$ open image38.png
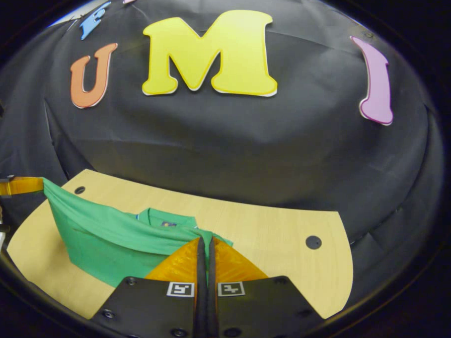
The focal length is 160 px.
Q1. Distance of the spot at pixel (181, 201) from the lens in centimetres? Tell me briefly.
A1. Close to 48.5 cm.

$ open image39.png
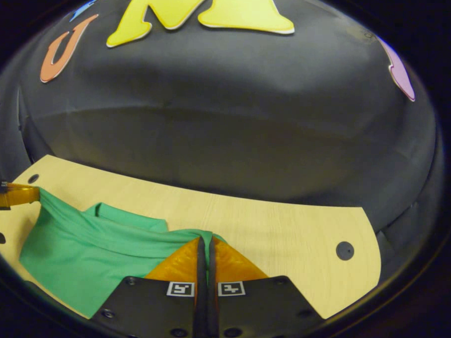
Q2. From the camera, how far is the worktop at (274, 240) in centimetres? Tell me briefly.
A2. Roughly 24.0 cm from the viewpoint.

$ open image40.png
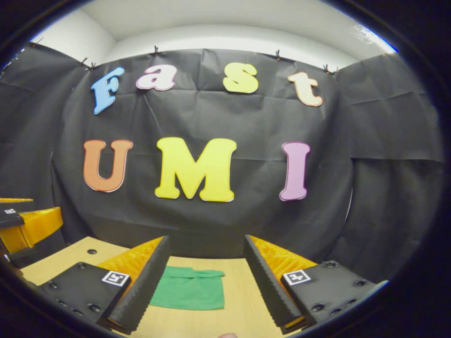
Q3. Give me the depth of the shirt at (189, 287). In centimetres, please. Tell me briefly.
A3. Somewhere near 42.0 cm.

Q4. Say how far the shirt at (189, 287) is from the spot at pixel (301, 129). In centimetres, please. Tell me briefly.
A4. Estimated: 93.3 cm.

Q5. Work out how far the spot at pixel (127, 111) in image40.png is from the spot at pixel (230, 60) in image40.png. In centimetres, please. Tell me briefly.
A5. About 69.1 cm.

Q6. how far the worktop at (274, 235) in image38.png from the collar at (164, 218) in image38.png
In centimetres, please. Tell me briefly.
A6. Around 31.2 cm.

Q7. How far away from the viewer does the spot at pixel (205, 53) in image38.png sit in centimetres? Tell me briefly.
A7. 28.0 cm, roughly.

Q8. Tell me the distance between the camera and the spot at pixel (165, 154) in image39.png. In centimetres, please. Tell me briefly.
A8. Roughly 29.2 cm from the viewpoint.

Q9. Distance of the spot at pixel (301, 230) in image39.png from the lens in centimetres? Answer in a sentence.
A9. The depth is 26.2 cm.

